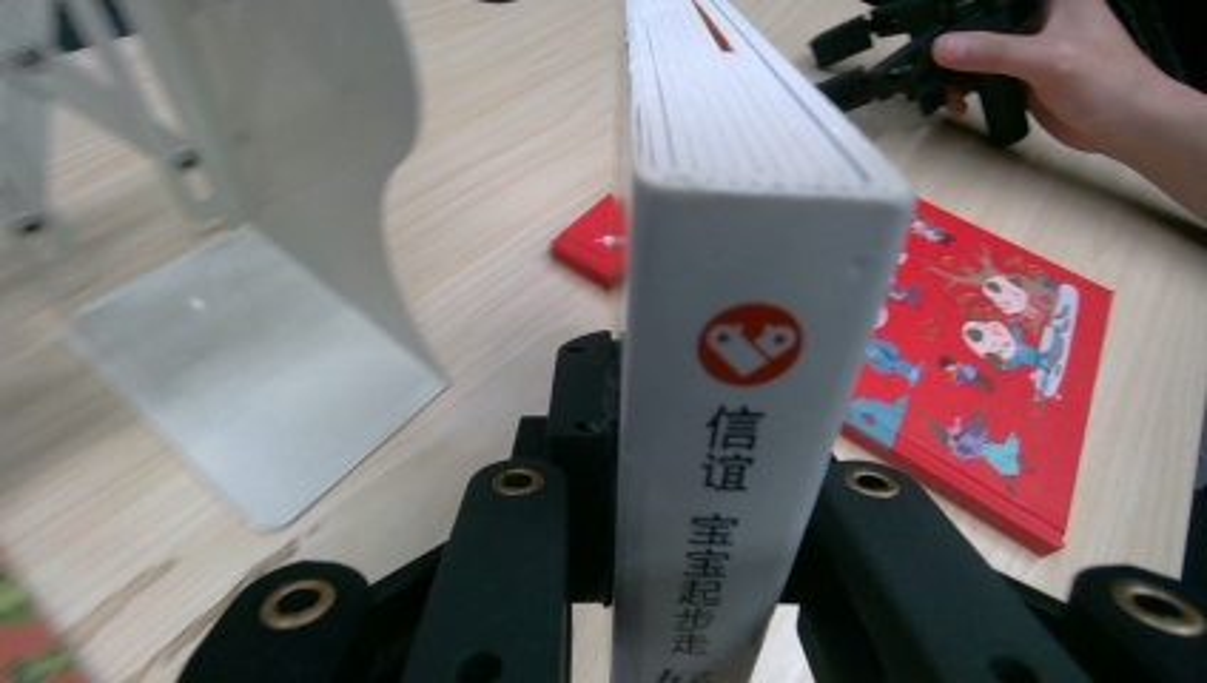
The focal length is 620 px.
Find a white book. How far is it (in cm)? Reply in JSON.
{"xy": [770, 200], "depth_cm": 4.2}
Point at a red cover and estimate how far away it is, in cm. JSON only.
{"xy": [974, 391], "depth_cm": 27.5}
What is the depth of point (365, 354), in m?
0.258
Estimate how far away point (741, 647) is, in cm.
7.6
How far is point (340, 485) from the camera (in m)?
0.223
